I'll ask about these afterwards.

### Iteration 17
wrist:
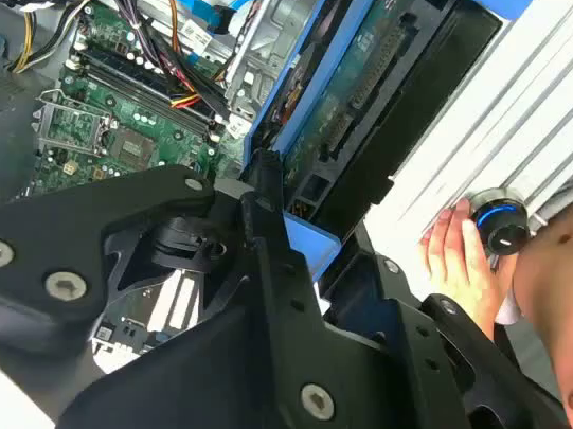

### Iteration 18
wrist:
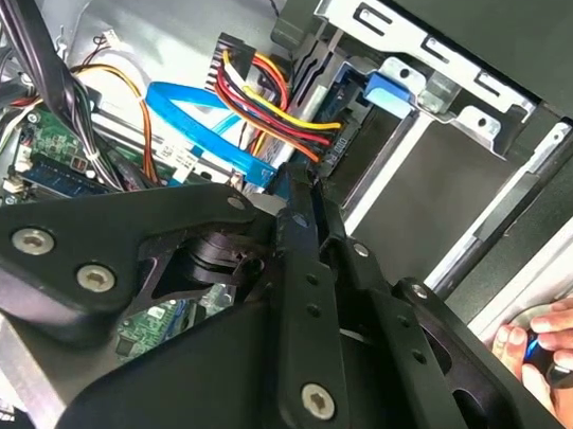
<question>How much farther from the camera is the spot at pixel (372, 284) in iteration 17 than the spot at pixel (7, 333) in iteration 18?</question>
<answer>0.055 metres</answer>
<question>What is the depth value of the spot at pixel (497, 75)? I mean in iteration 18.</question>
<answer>0.140 metres</answer>
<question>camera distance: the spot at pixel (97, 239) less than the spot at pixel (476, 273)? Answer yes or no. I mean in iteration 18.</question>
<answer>yes</answer>
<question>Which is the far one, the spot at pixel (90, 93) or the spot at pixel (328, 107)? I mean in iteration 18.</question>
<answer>the spot at pixel (90, 93)</answer>
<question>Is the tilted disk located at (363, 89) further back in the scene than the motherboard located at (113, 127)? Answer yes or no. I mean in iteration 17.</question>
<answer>no</answer>
